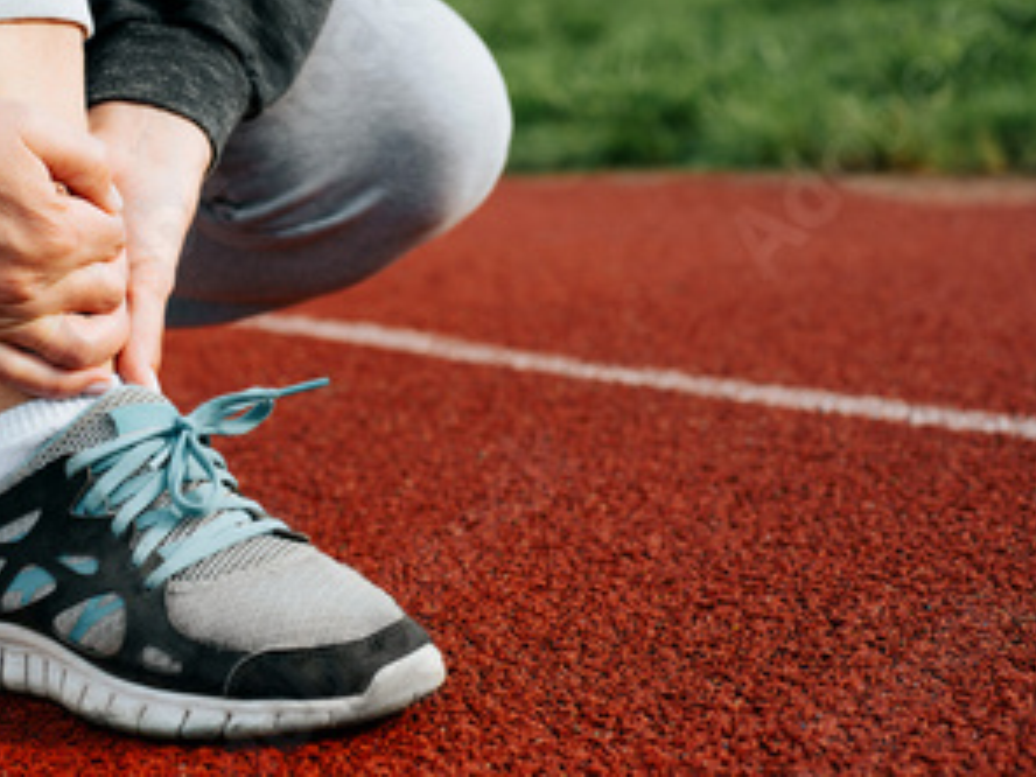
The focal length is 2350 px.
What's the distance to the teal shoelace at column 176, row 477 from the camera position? ~106.1 cm.
